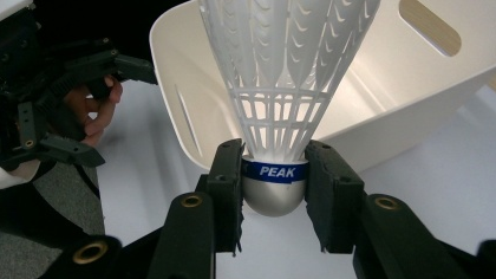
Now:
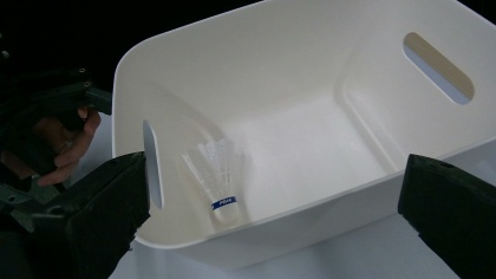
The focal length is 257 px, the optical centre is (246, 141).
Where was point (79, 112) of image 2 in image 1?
[106, 81]
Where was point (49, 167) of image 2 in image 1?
[81, 134]
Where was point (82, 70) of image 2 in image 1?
[105, 40]
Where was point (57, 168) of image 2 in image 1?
[86, 136]
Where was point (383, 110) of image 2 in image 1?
[379, 70]
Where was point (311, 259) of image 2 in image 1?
hidden
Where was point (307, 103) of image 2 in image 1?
hidden
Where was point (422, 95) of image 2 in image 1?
[415, 52]
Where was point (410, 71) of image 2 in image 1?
[404, 32]
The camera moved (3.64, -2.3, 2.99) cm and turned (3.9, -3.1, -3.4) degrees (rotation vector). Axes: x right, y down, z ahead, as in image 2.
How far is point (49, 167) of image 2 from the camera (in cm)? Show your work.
Same point in image 1: (81, 134)
Lens distortion: small
Corrected for the turn = (81, 134) rotated by (-3.9, 3.1, 3.4) degrees = (100, 142)
Shift in x = 100 - 49 = 51 px
Pixels from centre = 100 - 246 = -146 px
Depth = (focal length * move right - pixels from centre * move ahead) / shift = (257 * 3.64 - (-146) * 2.99) / 51 = (935.48 - (-436.54)) / 51 = 1372.02 / 51 = 26.9 cm
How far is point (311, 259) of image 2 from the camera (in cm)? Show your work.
Same point in image 1: hidden, so can't triangulate
Estimated depth: about 24.3 cm
